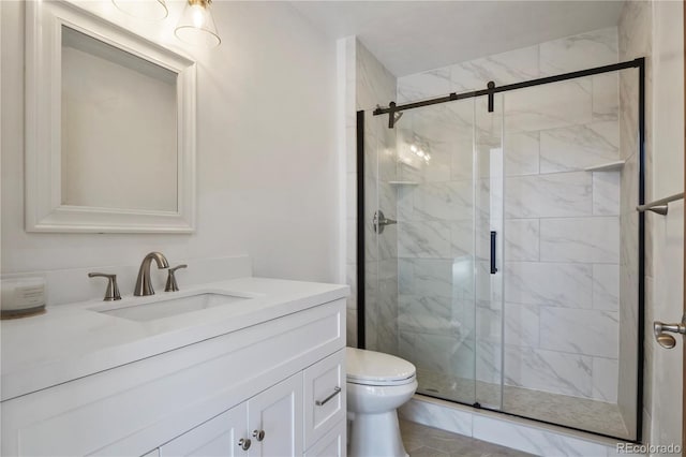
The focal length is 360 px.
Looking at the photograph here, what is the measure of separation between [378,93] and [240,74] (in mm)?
1380

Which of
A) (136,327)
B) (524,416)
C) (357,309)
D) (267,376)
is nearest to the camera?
(136,327)

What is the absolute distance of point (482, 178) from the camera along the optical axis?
228cm

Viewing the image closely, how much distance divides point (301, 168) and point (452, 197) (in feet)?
3.27

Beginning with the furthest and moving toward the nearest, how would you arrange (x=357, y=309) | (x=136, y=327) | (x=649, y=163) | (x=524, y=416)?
(x=357, y=309) > (x=524, y=416) > (x=649, y=163) > (x=136, y=327)

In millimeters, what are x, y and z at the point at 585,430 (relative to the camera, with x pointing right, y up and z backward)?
(1270, -1057, -1869)

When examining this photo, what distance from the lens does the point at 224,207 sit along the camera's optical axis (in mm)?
1605

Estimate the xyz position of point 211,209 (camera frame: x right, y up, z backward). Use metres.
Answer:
(-0.57, 0.08, -1.54)

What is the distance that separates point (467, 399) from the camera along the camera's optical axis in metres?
2.15

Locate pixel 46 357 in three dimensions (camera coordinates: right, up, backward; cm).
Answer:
(-49, -21, -59)

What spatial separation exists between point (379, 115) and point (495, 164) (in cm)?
86

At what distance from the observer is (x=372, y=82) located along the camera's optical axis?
2703 millimetres

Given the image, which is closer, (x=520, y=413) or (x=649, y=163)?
(x=649, y=163)

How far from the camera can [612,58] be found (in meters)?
2.39

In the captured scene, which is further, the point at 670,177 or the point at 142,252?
the point at 142,252

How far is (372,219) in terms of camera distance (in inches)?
99.7

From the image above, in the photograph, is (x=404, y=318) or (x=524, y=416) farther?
(x=404, y=318)

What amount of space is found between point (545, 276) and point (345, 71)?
2.02 metres

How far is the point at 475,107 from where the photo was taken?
2234 millimetres

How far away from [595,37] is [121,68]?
9.36ft

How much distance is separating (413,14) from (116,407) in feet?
7.88

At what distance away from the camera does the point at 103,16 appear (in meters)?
1.17

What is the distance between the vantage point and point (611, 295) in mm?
2342
